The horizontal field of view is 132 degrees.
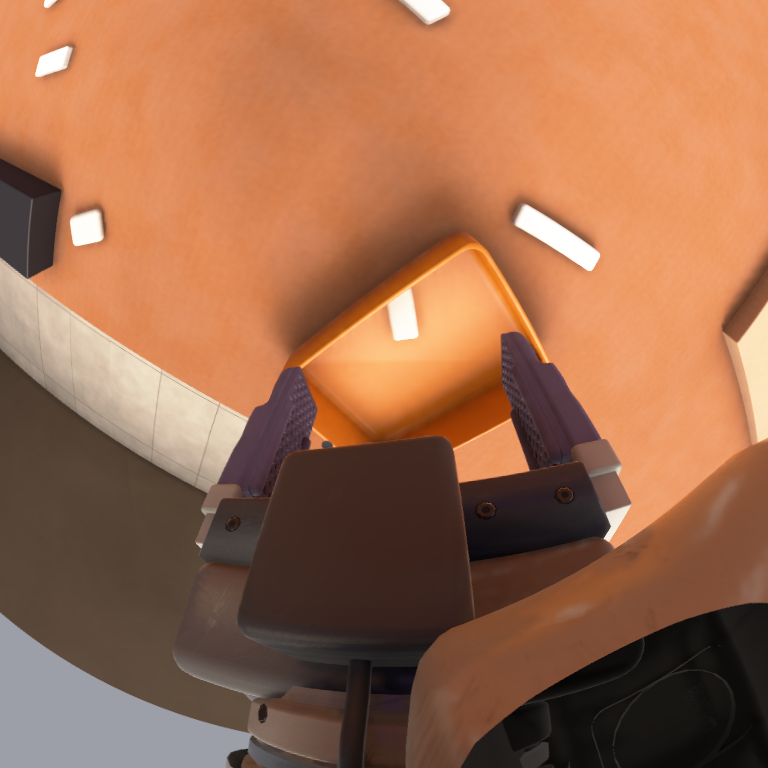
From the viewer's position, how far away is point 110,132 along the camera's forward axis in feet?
0.448

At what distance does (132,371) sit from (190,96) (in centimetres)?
141.3

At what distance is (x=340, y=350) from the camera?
0.240m

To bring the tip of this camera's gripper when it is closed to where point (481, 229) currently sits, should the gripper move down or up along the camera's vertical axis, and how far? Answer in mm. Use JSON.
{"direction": "up", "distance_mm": 93}

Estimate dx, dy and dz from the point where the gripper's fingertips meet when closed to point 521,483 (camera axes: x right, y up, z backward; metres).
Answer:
(0.021, -0.027, 0.091)

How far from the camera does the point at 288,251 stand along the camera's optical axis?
0.661 feet

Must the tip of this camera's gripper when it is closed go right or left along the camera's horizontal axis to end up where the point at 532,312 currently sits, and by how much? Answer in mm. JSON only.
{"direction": "right", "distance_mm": 98}

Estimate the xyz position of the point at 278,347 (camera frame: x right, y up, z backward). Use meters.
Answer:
(-0.081, 0.028, -0.244)

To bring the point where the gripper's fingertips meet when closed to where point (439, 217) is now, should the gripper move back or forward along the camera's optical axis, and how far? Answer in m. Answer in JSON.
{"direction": "forward", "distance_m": 0.028}

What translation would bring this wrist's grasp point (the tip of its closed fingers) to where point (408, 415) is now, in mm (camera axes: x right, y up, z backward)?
(11, -31, -115)

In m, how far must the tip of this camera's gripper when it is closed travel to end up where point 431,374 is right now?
0.095

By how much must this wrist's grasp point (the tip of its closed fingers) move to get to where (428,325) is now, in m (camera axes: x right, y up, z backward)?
(0.022, 0.036, -0.068)

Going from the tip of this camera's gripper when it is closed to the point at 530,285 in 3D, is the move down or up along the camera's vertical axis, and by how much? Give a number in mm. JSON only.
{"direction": "up", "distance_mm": 63}

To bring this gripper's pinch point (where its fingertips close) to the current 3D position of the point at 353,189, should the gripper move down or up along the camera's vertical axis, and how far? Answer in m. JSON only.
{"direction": "up", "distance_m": 0.113}

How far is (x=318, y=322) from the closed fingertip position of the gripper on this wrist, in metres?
0.100

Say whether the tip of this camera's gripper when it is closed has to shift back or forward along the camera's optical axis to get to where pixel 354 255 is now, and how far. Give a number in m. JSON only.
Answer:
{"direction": "forward", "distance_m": 0.045}

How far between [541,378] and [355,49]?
0.207m

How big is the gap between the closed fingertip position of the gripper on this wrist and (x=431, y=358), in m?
0.088

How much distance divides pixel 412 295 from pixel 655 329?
0.706ft

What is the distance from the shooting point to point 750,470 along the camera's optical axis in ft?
0.040
